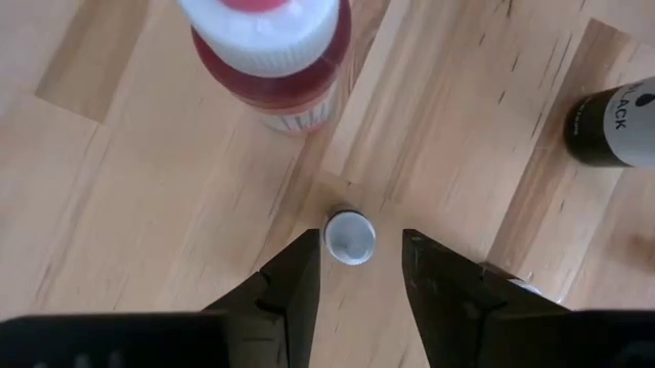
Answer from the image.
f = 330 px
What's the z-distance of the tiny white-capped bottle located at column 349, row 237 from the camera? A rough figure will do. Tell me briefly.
Roughly 114 millimeters.
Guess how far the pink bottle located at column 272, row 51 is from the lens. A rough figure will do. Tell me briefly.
58 millimeters or so.
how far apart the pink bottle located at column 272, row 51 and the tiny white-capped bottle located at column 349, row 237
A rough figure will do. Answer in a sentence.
My estimate is 71 millimeters.
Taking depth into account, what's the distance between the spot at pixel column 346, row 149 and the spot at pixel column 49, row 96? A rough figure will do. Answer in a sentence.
I'd say 128 millimeters.
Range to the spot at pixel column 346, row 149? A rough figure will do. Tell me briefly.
146 millimeters, roughly.
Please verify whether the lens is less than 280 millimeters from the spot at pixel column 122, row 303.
yep
